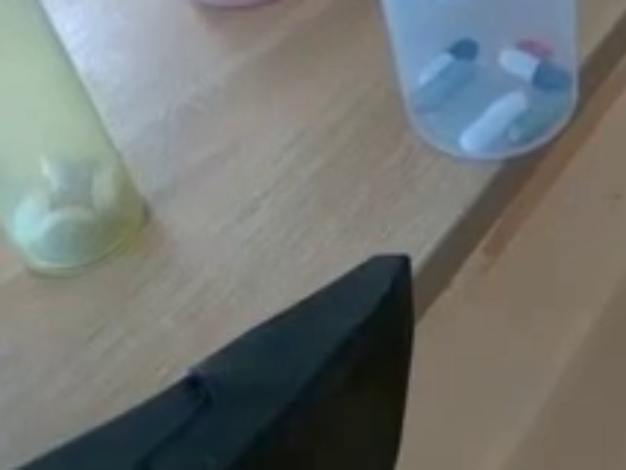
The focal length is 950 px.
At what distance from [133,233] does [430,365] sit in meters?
0.161

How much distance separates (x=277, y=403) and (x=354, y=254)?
98 mm

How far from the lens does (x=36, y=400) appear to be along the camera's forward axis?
0.168 m

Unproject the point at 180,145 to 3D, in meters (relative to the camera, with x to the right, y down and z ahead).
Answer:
(-0.025, -0.018, 0.199)

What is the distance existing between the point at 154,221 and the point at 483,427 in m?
0.156

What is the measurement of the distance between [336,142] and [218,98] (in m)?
0.030

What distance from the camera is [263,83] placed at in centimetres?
20.6

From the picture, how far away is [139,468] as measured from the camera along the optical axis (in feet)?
0.219

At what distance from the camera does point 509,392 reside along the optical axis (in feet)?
1.014

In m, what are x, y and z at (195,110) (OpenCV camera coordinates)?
(-0.023, -0.026, 0.205)

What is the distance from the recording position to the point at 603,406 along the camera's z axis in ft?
0.973

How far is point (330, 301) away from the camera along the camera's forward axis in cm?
9.5

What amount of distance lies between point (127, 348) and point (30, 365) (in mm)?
16

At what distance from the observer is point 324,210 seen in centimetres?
17.9

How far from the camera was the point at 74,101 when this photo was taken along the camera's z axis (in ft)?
0.549

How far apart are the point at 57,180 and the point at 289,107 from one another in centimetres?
4.8

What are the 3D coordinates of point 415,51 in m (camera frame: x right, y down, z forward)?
(0.018, -0.033, 0.169)

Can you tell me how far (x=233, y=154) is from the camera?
195 millimetres
